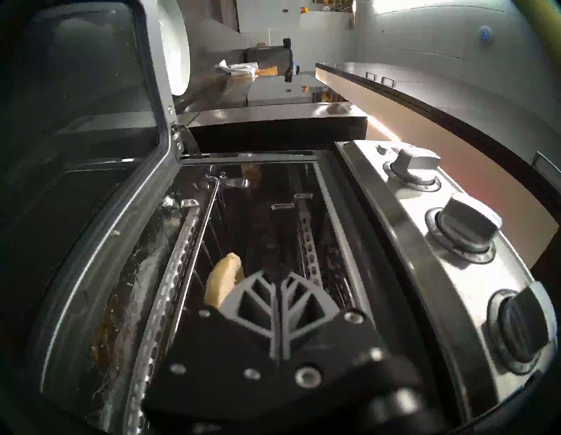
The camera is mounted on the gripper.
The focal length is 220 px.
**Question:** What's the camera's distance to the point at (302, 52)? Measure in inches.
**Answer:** 164.0 in from the camera.

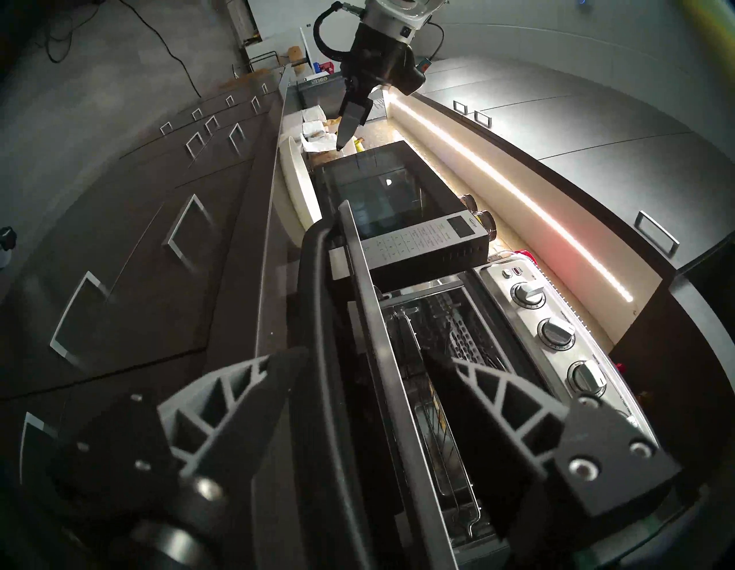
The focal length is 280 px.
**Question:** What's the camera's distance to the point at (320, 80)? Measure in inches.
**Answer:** 56.7 in from the camera.

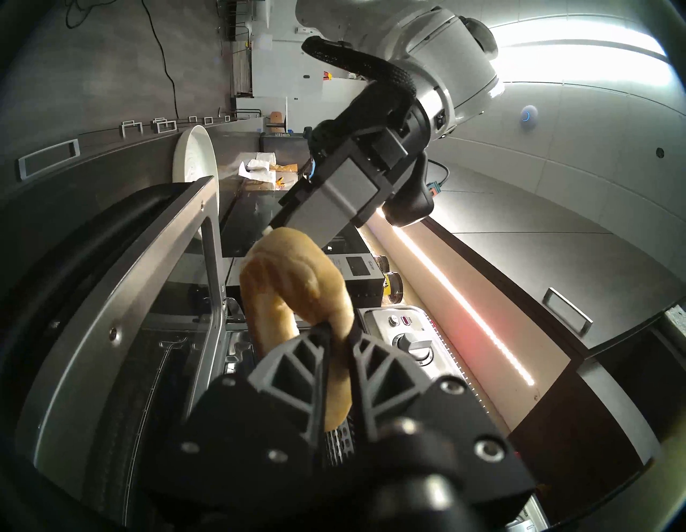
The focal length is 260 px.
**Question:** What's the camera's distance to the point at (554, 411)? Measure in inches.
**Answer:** 15.9 in from the camera.

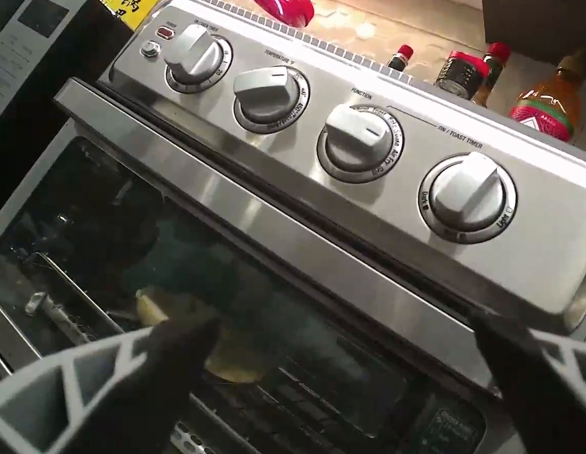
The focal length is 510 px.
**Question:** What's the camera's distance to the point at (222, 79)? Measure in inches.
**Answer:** 13.1 in from the camera.

